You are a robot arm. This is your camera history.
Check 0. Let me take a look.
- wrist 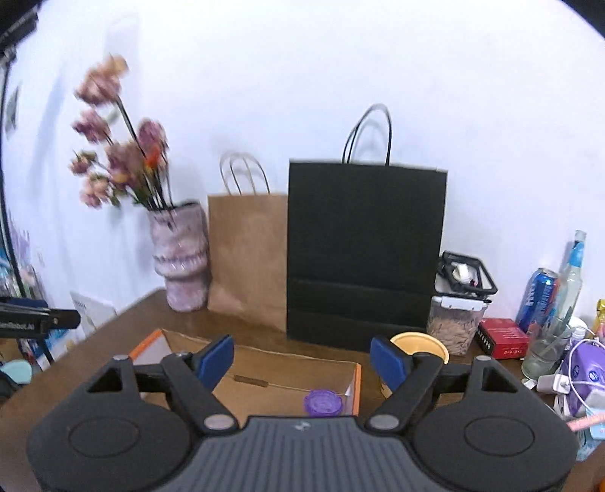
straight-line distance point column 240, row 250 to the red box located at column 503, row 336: 55.7 cm
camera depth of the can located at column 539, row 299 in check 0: 41.7 cm
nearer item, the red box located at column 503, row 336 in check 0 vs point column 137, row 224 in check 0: the red box located at column 503, row 336 in check 0
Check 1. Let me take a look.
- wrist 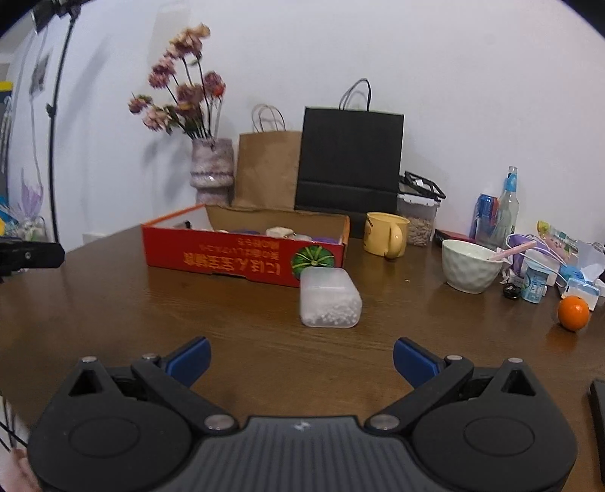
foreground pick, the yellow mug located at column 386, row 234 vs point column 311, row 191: the yellow mug located at column 386, row 234
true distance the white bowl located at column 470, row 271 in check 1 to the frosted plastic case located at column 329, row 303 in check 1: 26.1 cm
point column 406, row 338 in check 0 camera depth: 40.7 cm
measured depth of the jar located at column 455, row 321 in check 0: 43.8 cm
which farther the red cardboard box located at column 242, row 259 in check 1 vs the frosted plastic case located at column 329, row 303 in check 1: the red cardboard box
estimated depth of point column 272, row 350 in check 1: 26.4 cm
